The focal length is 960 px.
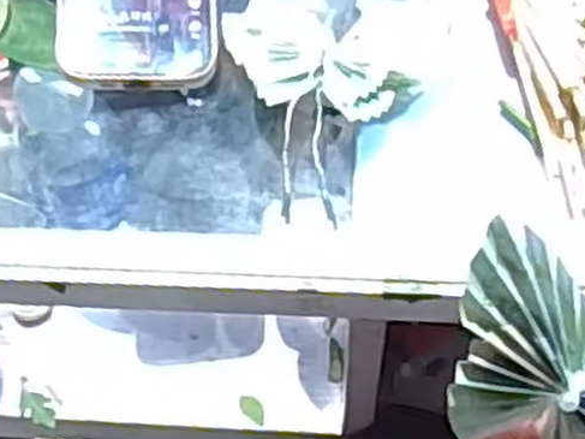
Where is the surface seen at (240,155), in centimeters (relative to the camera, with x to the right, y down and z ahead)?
(-2.3, -2.8, 43.2)

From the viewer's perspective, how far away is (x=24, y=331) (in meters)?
0.573

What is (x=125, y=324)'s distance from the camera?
0.572 m

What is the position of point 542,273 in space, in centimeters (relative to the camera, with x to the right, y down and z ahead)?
(6.9, 1.5, 26.6)

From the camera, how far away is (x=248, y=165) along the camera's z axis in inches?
16.87

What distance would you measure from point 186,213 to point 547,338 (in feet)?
0.624

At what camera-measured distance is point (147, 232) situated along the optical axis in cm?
41.4

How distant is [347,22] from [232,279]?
0.475 feet

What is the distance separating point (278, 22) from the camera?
1.493 feet

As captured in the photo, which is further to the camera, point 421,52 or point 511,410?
point 421,52

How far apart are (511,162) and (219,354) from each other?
0.726 ft

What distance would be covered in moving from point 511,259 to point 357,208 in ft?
0.520

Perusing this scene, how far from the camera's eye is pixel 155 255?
16.15 inches

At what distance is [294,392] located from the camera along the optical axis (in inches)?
21.45

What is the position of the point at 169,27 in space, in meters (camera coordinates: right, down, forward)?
(-0.058, -0.090, 0.458)

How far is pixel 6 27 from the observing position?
48.0cm

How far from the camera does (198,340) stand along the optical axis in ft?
1.860

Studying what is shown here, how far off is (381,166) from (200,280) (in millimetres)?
95

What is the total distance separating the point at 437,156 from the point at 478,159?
0.018 meters
